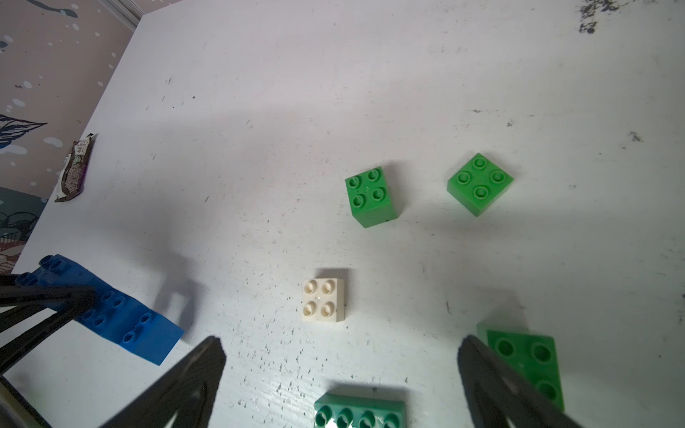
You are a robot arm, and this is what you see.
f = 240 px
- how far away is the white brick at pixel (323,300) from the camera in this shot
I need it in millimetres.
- 197 mm
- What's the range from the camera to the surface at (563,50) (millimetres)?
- 208 mm
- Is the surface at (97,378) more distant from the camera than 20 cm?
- Yes
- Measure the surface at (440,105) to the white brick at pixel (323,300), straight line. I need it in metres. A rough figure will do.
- 0.20 m
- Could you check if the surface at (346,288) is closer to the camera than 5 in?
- No
